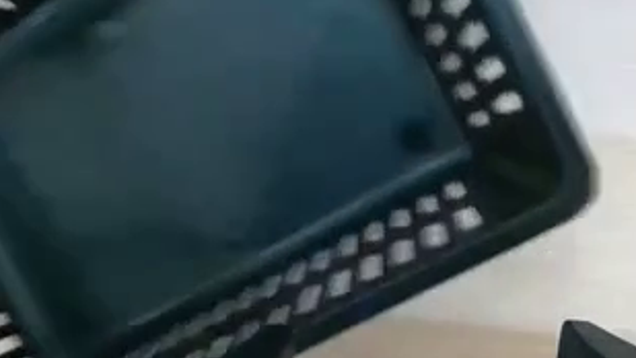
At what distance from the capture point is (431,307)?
6.66 inches

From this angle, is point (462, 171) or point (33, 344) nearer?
point (462, 171)

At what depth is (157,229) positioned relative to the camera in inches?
7.07

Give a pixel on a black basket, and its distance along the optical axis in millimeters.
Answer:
(175, 134), 177 millimeters

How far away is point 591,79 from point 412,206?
54 mm

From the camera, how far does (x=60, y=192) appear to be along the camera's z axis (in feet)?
0.603

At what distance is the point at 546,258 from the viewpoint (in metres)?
0.164

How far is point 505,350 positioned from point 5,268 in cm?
13.8

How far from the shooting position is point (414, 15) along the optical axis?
0.534ft

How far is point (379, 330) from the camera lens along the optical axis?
0.564ft

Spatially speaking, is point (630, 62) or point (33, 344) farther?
point (33, 344)

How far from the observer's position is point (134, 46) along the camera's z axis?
0.178 meters

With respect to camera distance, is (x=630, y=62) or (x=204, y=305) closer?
(x=630, y=62)

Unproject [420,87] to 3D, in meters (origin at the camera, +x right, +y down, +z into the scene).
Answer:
(0.026, -0.022, 0.167)

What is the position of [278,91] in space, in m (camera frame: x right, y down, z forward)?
(-0.009, -0.022, 0.172)

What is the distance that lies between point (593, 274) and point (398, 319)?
0.051 meters

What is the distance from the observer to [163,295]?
18.1 cm

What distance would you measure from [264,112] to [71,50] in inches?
2.11
